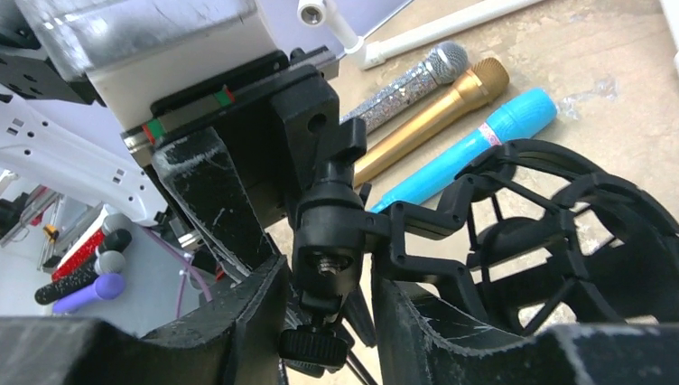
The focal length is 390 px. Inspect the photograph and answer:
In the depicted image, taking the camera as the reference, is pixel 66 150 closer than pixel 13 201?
Yes

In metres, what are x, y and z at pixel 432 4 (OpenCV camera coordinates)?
(0.147, -0.296, 0.616)

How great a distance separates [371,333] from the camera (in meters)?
0.176

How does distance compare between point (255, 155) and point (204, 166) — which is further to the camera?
point (255, 155)

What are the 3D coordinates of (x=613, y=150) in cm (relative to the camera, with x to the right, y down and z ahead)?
(25.7, -3.9, 36.8)

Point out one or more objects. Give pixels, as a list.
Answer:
- black shock-mount cage (574, 198)

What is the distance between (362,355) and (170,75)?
36.8 cm

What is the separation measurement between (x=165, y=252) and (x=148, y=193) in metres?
0.263

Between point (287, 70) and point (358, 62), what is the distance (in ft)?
1.660

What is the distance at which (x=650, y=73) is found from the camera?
382 mm

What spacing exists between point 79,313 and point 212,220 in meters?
0.843

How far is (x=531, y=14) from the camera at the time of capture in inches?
19.51

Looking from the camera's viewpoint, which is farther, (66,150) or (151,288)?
(151,288)

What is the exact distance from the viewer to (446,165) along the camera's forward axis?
42.7 cm

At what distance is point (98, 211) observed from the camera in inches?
40.46

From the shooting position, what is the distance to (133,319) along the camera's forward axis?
2.182 feet

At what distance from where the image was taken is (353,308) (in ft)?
0.551

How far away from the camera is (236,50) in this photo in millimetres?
125
